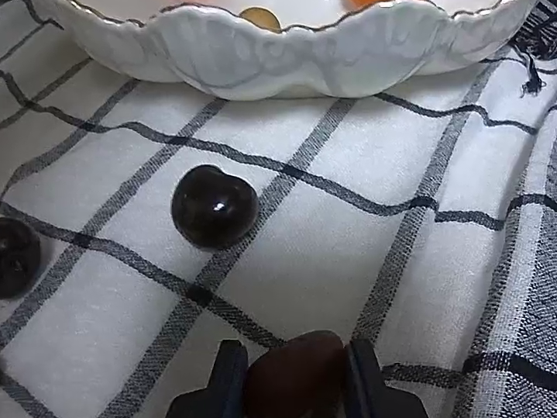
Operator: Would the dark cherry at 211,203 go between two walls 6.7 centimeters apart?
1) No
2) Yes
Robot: 2) Yes
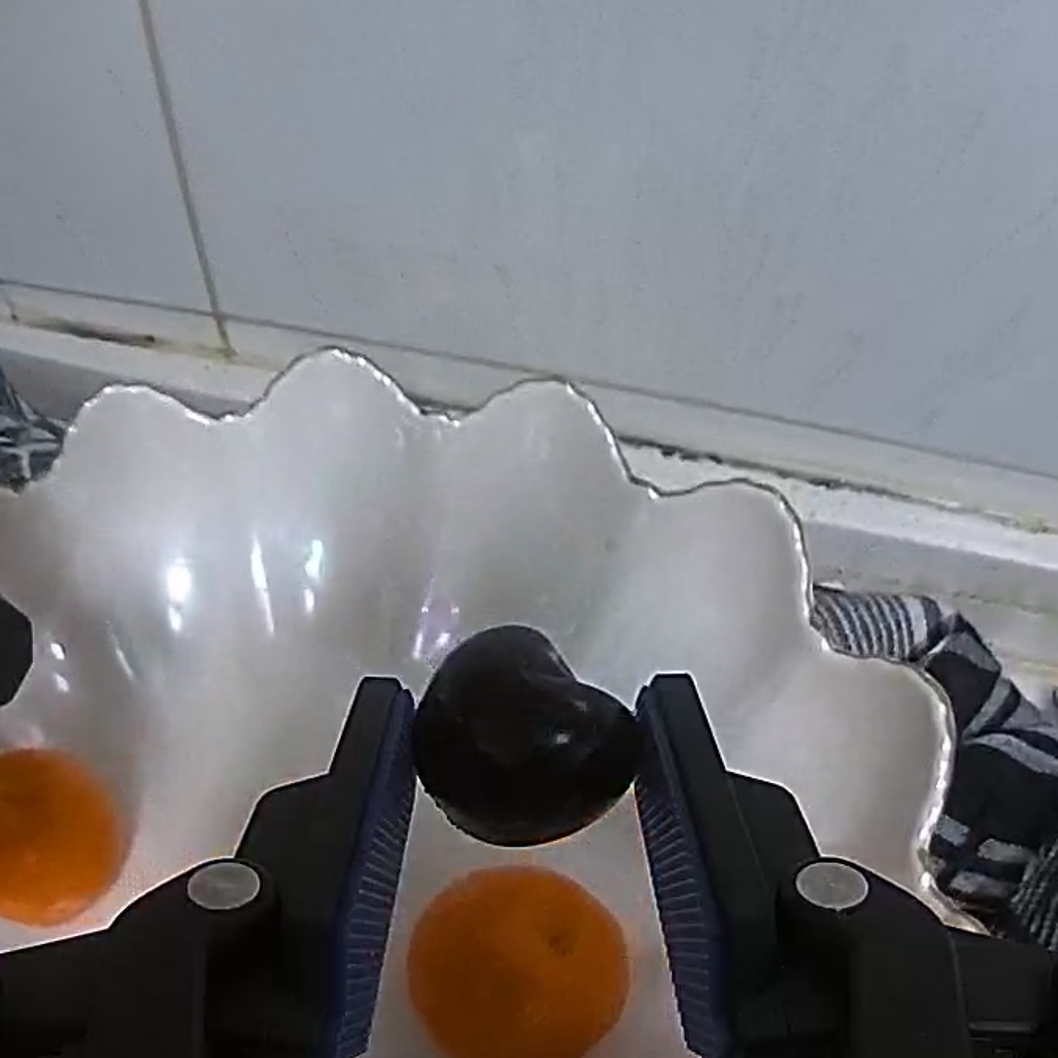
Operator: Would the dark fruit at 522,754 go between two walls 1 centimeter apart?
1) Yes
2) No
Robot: 2) No
